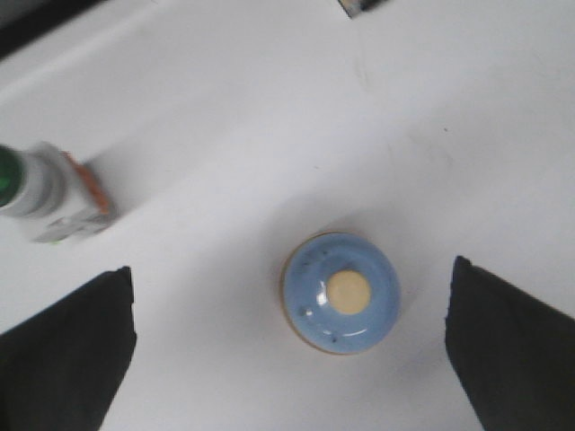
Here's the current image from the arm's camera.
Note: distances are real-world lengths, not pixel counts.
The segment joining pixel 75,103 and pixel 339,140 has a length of 15.2 cm.
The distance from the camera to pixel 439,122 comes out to 25.6 cm.
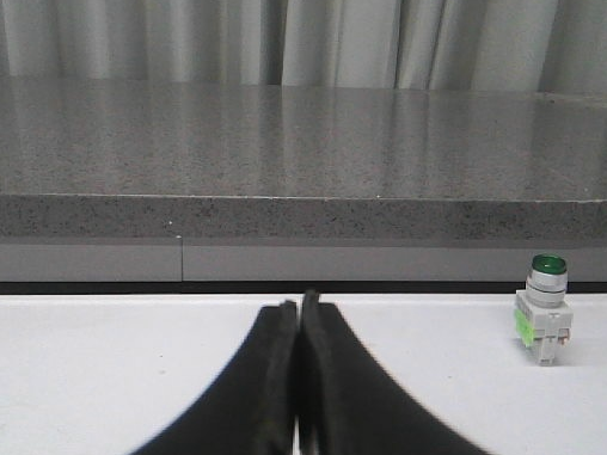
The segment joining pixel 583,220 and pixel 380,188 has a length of 18.3 cm.
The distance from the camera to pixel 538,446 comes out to 38.0 cm.
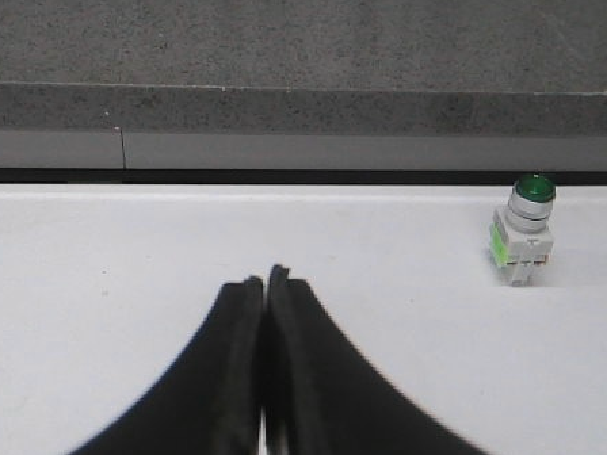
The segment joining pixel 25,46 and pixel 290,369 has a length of 49.7 cm.
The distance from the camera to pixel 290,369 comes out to 8.8 cm.
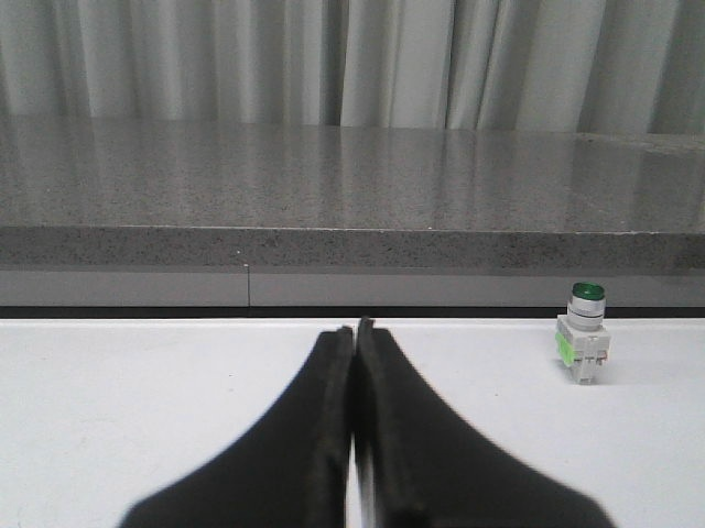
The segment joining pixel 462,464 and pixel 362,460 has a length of 3.3 cm.
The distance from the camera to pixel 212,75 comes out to 112.8 cm.
